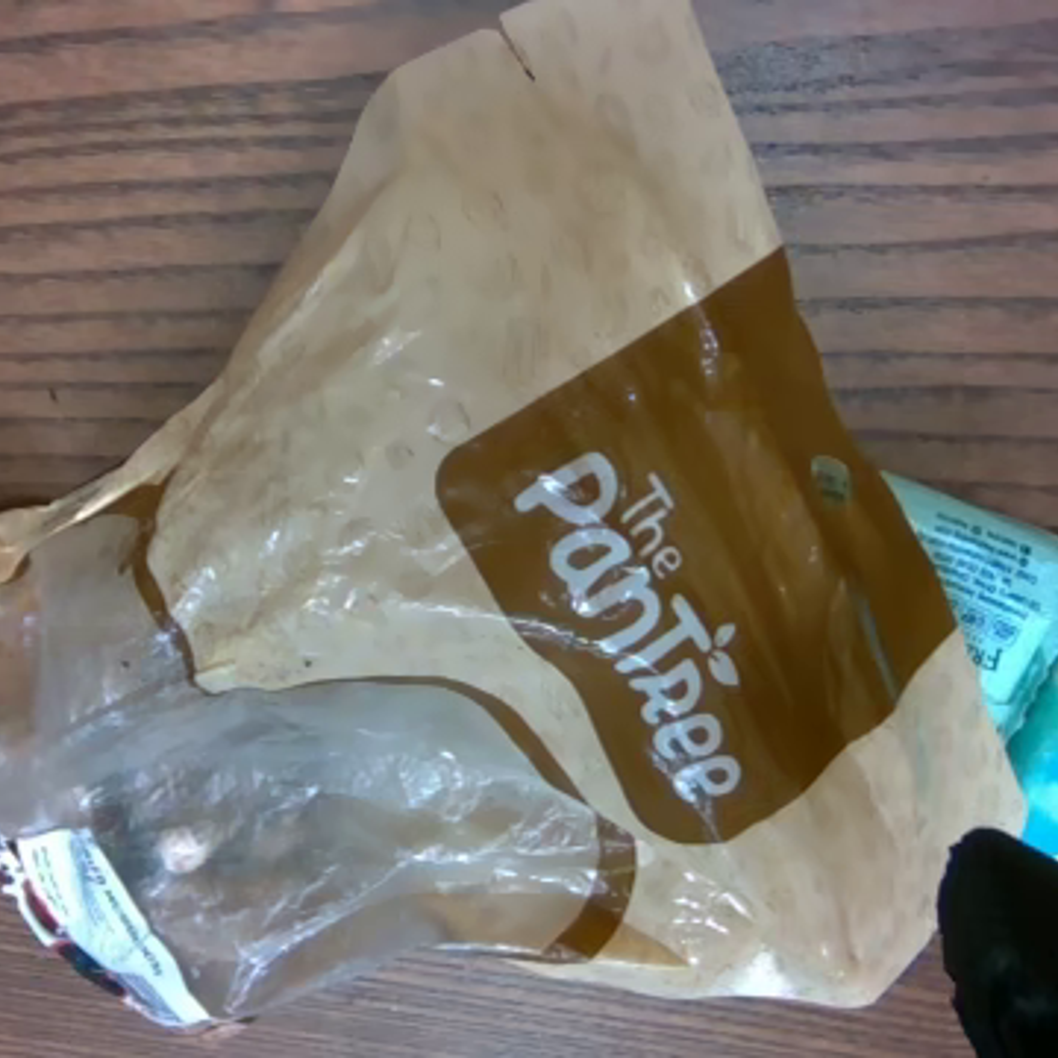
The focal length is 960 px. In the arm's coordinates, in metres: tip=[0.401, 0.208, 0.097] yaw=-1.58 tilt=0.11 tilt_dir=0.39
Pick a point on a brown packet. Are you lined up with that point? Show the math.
Brown packet: at (471, 665)
Going straight down, the gripper lands at: (498, 683)
Gap right in the image ≈ -0.003 m
Gap up in the image ≈ 0.002 m
Image right, in the arm's axes = (cos(yaw), sin(yaw)) = (cos(-1.58), sin(-1.58)) = (-0.009, -1.000)
Image up, in the arm's axes = (-sin(yaw), cos(yaw)) = (1.000, -0.009)
Move = gap right · image right + gap up · image up = -0.003 · (-0.009, -1.000) + 0.002 · (1.000, -0.009) = (0.002, 0.003) m
Goal = tip + move = (0.401, 0.208) + (0.002, 0.003) = (0.403, 0.211) m
Distance to move = √(0.002² + 0.003²) = 0.004 m
Lined up (within 0.02 m)? 0.004 < 0.02, so yes
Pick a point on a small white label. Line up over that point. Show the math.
Small white label: at (72, 880)
Going straight down, the gripper lands at: (498, 683)
Gap right in the image ≈ -0.083 m
Gap up in the image ≈ -0.062 m
Image right, in the arm's axes = (cos(yaw), sin(yaw)) = (cos(-1.58), sin(-1.58)) = (-0.009, -1.000)
Image up, in the arm's axes = (-sin(yaw), cos(yaw)) = (1.000, -0.009)
Move = gap right · image right + gap up · image up = -0.083 · (-0.009, -1.000) + (-0.062) · (1.000, -0.009) = (-0.061, 0.084) m
Goal = tip + move = (0.401, 0.208) + (-0.061, 0.084) = (0.340, 0.292) m
Distance to move = √((-0.061)² + 0.084²) = 0.104 m
Lined up to begin with (within 0.02 m)? 0.104 ≥ 0.02, so no
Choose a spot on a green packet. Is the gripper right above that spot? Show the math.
Green packet: at (1012, 568)
Going straight down, the gripper lands at: (498, 683)
Gap right in the image ≈ 0.084 m
Gap up in the image ≈ 0.006 m
Image right, in the arm's axes = (cos(yaw), sin(yaw)) = (cos(-1.58), sin(-1.58)) = (-0.009, -1.000)
Image up, in the arm's axes = (-sin(yaw), cos(yaw)) = (1.000, -0.009)
Move = gap right · image right + gap up · image up = 0.084 · (-0.009, -1.000) + 0.006 · (1.000, -0.009) = (0.005, -0.084) m
Goal = tip + move = (0.401, 0.208) + (0.005, -0.084) = (0.406, 0.124) m
Distance to move = √(0.005² + (-0.084)²) = 0.084 m
Lined up (within 0.02 m)? 0.084 ≥ 0.02, so no
